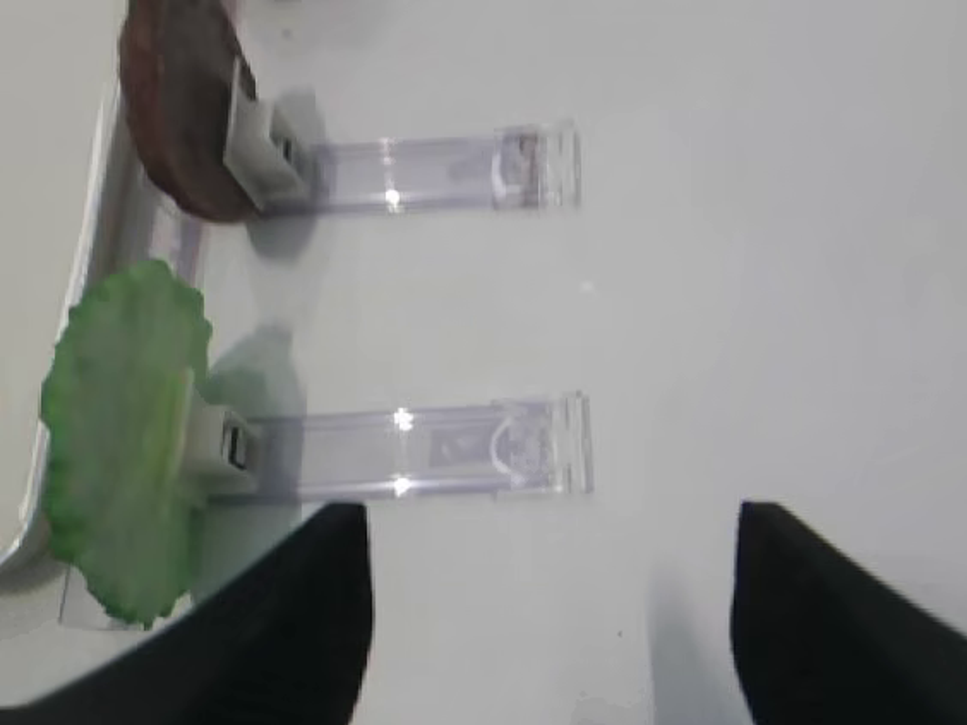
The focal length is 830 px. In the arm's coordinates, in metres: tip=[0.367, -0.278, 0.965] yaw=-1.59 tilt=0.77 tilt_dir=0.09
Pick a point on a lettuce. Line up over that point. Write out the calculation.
Lettuce: at (120, 431)
Spot straight below the gripper: (604, 655)
Gap right in the picture: about -0.143 m
Gap up in the picture: about 0.061 m
Picture right, in the arm's axes = (cos(yaw), sin(yaw)) = (cos(-1.59), sin(-1.59)) = (-0.019, -1.000)
Picture up, in the arm's axes = (-sin(yaw), cos(yaw)) = (1.000, -0.019)
Move = gap right * picture right + gap up * picture up = -0.143 * (-0.019, -1.000) + 0.061 * (1.000, -0.019) = (0.064, 0.142) m
Goal = tip + move = (0.367, -0.278) + (0.064, 0.142) = (0.431, -0.136) m
Length of the move = sqrt(0.064^2 + 0.142^2) = 0.156 m
Lined up already (within 0.02 m)? 0.156 >= 0.02, so no
